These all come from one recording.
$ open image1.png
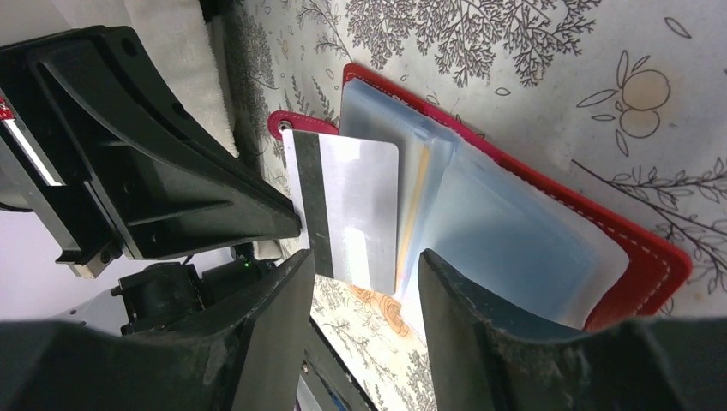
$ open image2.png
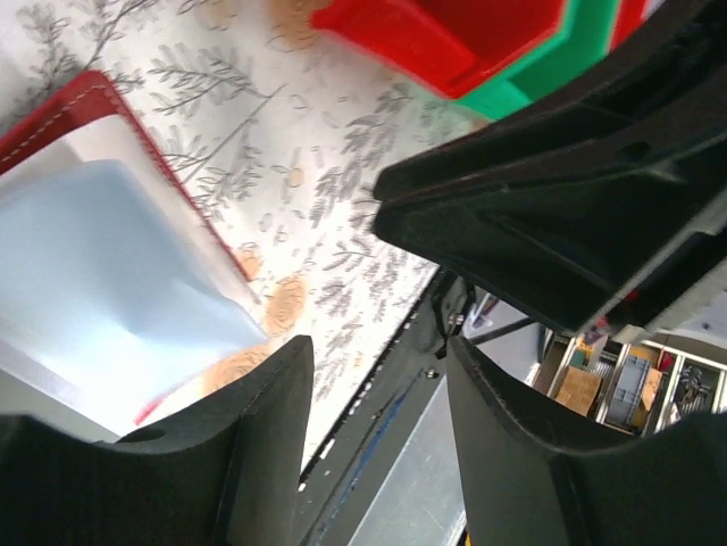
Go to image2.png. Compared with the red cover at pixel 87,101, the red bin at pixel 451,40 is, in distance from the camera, farther.
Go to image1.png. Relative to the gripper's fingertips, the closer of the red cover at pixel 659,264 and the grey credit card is the grey credit card.
